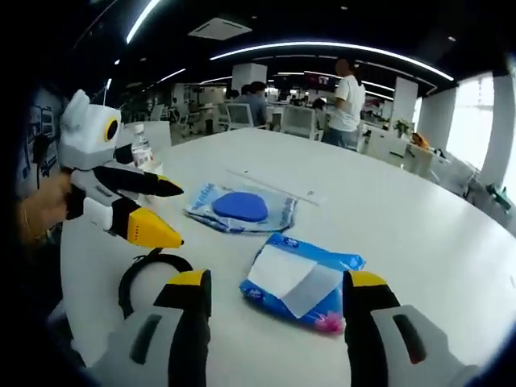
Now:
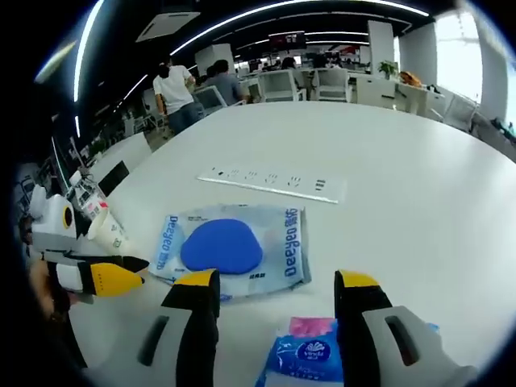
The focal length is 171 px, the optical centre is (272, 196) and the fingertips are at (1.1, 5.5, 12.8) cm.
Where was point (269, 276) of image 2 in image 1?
[270, 223]
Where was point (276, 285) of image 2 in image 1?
[273, 228]
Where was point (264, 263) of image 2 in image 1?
[268, 218]
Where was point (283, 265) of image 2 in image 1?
[279, 220]
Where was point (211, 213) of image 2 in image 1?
[239, 188]
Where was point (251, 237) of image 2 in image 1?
[263, 205]
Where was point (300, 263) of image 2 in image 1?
[289, 219]
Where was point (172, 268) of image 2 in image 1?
[204, 210]
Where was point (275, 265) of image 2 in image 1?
[274, 219]
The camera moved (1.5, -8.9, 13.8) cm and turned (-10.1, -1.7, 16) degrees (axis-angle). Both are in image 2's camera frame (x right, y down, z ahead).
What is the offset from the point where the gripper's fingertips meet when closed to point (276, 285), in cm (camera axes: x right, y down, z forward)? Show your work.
Match in image 1: (273, 228)
Lens distortion: too large to triangulate
Estimated depth ≈ 15.3 cm
Right of the camera ≈ 0.5 cm
Down from the camera ≈ 8.8 cm
Offset = (right, down, depth) - fingertips = (0.5, 8.8, 15.3) - (1.1, 5.5, 12.8) = (-0.6, 3.3, 2.5) cm
Between the fingers? no
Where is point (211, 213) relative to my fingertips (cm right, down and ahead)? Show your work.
Match in image 1: (239, 188)
Lens distortion: small
Without the rotation = (239, 188) rotated by (10.1, 1.7, -16) degrees = (238, 167)
Parallax in y = 167 - 213 = -46 px
Pixels from centre = 167 - 196 = -29 px
Depth = (focal length * move down - pixels from centre * move ahead) / parallax = (171 * (-8.9) - (-29) * 13.8) / (-46) = (-1521.9 - (-400.2)) / (-46) = -1121.7 / (-46) = 24.4 cm
Right of the camera ≈ -9.0 cm
Down from the camera ≈ 2.5 cm
Offset = (right, down, depth) - fingertips = (-9.0, 2.5, 24.4) - (1.1, 5.5, 12.8) = (-10.1, -3.0, 11.6) cm
Between the fingers? no
